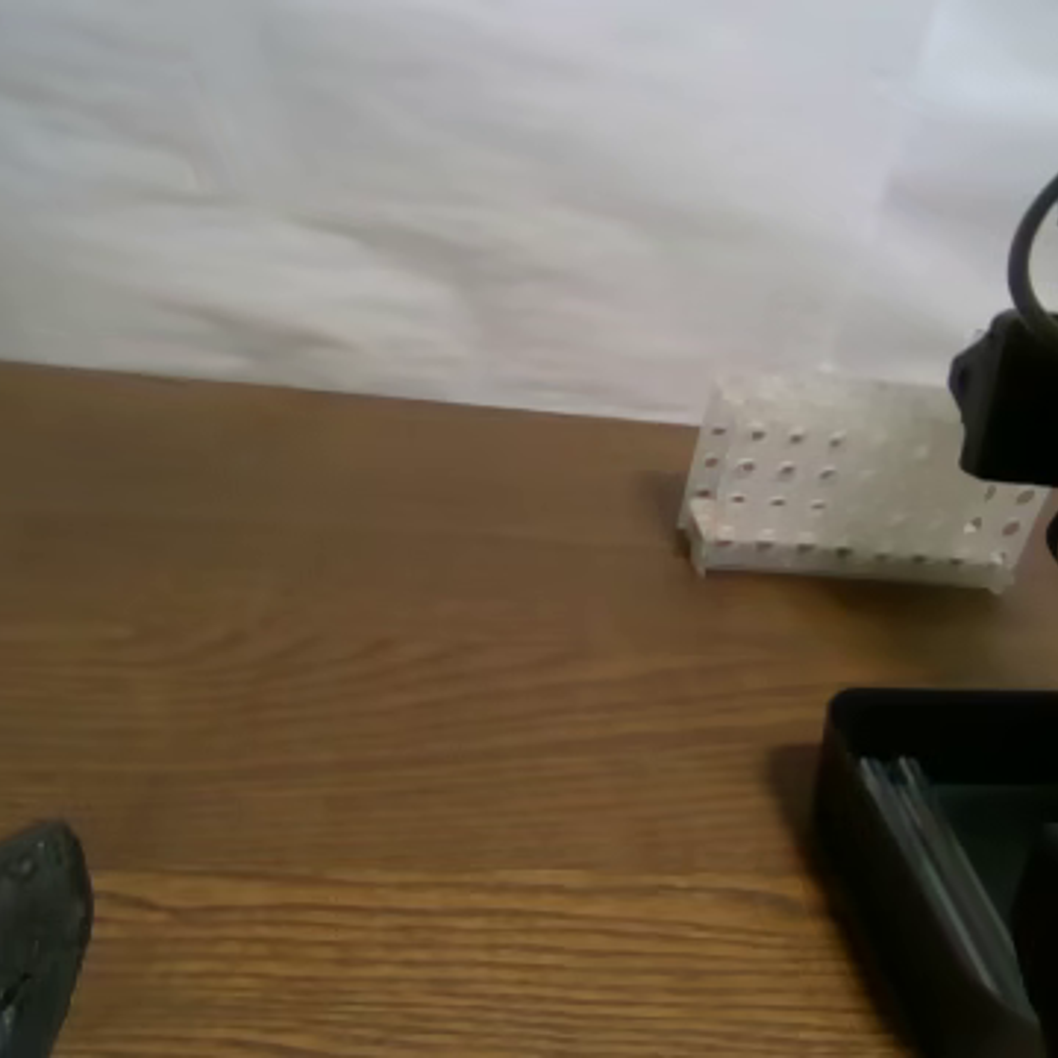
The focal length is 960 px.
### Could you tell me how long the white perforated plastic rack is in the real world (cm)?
18.6 centimeters

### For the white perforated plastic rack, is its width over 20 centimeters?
nope

